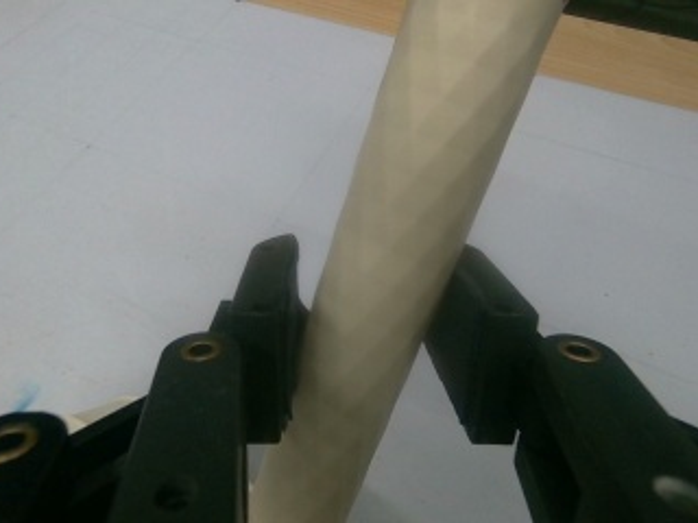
Q1. So how far away from us is point (328,330) in this picture?
A1. 8.8 centimetres

Q2. Answer this for the image: point (668,497) closer to the camera than point (692,173)?
A2. yes

Q3. Is the separation between point (247,33) and the camera under 10 centimetres?
A3. no

Q4. What's the 3D distance point (668,497) to point (166,253)?
A4. 20.1 centimetres

Q5. So is point (618,391) further from the camera than 2.6 centimetres, would you say?
A5. yes

Q6. the depth at point (7,70)?
A6. 28.3 centimetres

